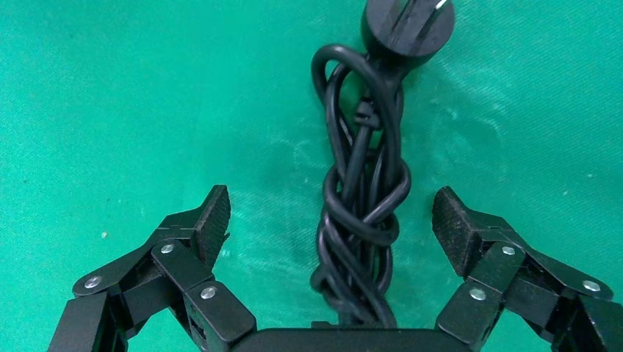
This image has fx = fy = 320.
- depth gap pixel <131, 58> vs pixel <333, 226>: 3.0 cm
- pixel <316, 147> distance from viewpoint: 16.3 cm
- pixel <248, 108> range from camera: 16.4 cm
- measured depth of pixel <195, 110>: 16.9 cm
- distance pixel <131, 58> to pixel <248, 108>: 7.0 cm
